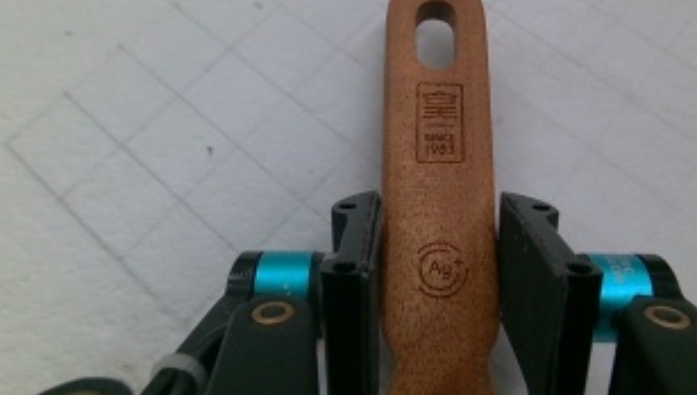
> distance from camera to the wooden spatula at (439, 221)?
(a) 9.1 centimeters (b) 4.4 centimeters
a
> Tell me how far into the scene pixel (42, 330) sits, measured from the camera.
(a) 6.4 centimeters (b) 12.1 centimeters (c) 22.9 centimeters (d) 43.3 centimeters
b
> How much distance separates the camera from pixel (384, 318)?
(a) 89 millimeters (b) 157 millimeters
a
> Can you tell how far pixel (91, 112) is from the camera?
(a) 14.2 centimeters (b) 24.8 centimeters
a
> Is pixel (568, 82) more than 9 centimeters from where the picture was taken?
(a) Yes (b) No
a
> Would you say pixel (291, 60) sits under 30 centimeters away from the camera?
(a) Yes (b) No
a
